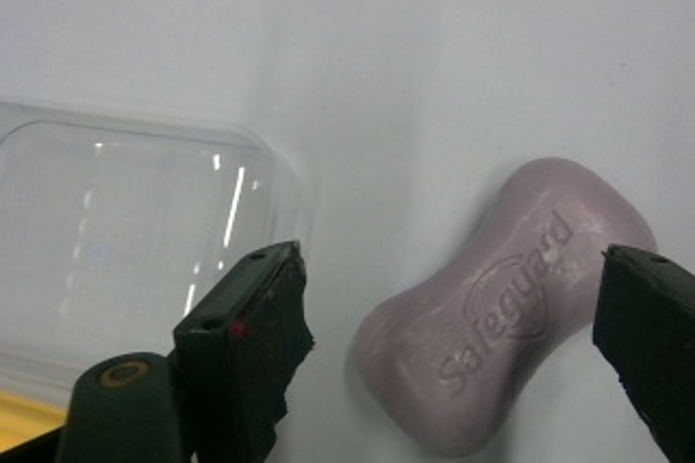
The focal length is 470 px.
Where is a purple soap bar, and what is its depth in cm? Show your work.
Pixel: (455, 342)
Edges: (390, 415), (613, 192)
Apparent size = sqrt((613 - 390)^2 + (415 - 192)^2) = 315 px
Real size ≈ 8.9 cm
Distance from the camera = focal length * real size / apparent size = 470 * 8.9 / 315 = 13.3 cm
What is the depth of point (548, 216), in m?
0.129
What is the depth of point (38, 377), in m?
0.175
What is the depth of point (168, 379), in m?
0.066
